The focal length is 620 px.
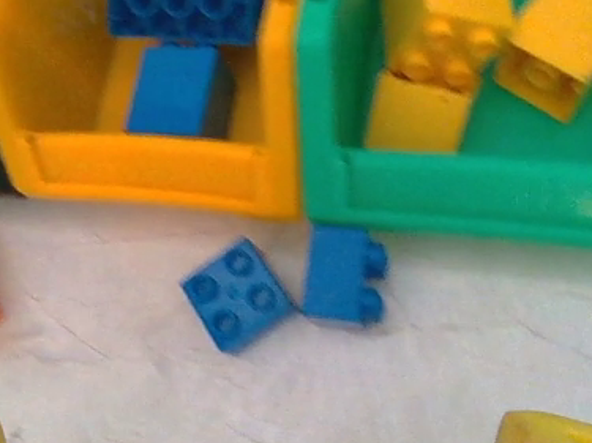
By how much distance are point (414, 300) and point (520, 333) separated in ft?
0.12

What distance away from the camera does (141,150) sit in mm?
221

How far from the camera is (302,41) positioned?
7.10 inches

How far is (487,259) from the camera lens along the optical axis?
0.23 m

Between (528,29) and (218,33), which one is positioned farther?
(218,33)

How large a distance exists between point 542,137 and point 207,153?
4.86 inches

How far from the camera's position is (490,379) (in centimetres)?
21.9

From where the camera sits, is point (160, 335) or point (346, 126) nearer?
point (346, 126)

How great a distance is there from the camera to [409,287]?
23.4 cm

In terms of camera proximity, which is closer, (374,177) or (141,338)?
(374,177)

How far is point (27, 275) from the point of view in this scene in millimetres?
270

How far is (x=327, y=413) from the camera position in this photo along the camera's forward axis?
0.745ft

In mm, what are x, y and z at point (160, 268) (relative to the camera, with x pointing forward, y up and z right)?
(258, -20, -57)

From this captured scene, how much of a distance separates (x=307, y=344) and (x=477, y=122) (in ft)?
0.35

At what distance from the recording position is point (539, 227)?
19.7 centimetres

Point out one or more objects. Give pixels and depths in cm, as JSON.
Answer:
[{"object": "yellow-orange bin", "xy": [160, 175], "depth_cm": 22.4}, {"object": "blue brick", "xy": [236, 294], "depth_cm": 22.7}, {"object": "desk", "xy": [562, 338], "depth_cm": 21.8}]

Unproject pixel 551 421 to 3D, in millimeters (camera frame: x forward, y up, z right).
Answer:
(88, -27, 35)

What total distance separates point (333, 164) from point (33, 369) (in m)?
0.16
